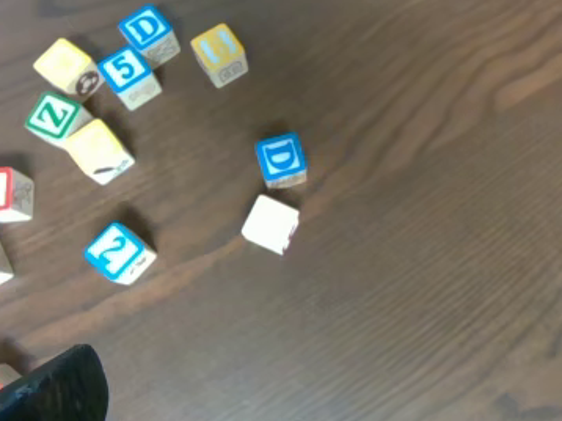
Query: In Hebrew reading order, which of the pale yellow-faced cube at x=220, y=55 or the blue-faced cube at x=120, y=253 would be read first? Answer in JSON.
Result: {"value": "the pale yellow-faced cube"}
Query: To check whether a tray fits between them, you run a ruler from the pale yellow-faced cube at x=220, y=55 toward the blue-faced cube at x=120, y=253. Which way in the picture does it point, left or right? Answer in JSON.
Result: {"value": "left"}
